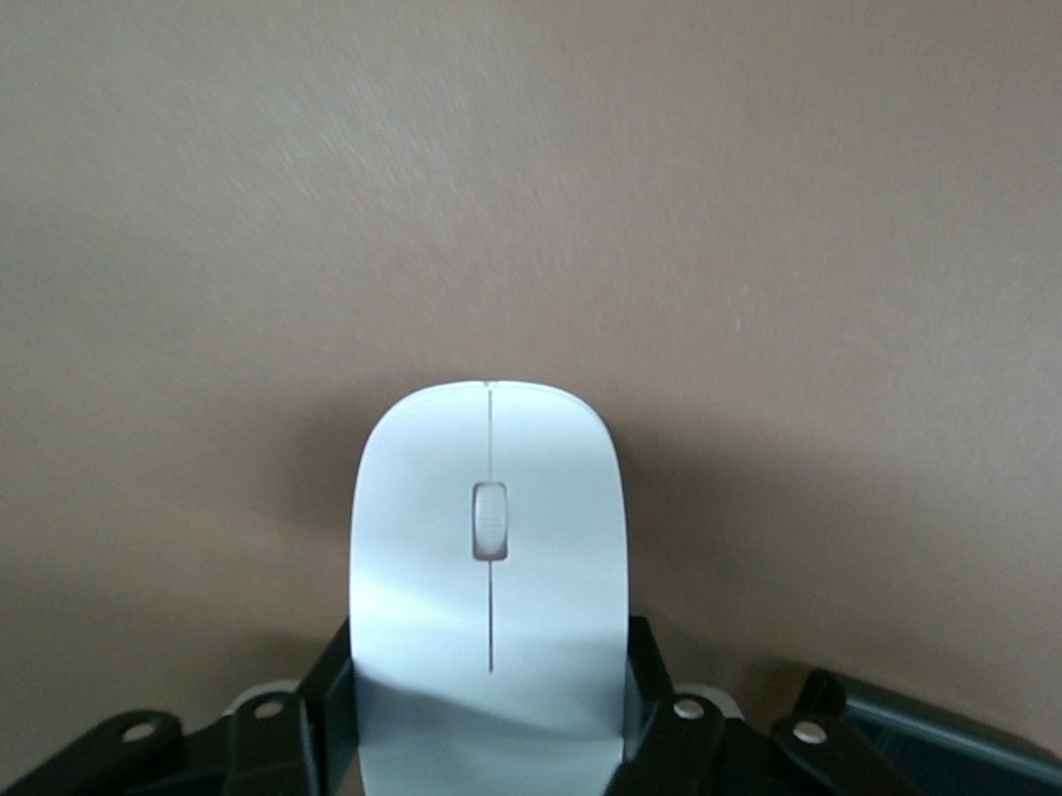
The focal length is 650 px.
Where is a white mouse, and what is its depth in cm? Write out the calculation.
Location: (488, 538)
Edges: (350, 588), (626, 588)
Size in pixels = 626 - 350 = 276 px
True size ~ 5.7 cm
Depth = focal length * true size / size in pixels = 650 * 5.7 / 276 = 13.4 cm
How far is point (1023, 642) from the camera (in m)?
0.175
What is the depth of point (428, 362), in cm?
15.6
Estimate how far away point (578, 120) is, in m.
0.151
